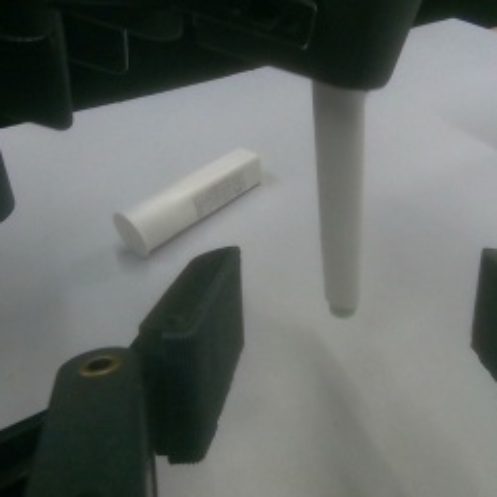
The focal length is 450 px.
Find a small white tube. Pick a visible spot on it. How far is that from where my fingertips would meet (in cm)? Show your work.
Where the fingertips would meet: at (353, 275), depth ~ 11.2 cm
Small white tube: at (222, 181), depth ~ 25.9 cm
Ahead = object depth - fingertip depth = 25.9 - 11.2 = 14.7 cm
Right of the fingertips ~ -6.4 cm
Down from the fingertips ~ -4.6 cm
Distance = sqrt(ahead**2 + right**2 + down**2) = sqrt(14.7**2 + (-6.4)**2 + (-4.6)**2) = 16.7 cm
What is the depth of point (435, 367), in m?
0.177
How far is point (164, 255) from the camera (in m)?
0.238
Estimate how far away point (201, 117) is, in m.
0.361
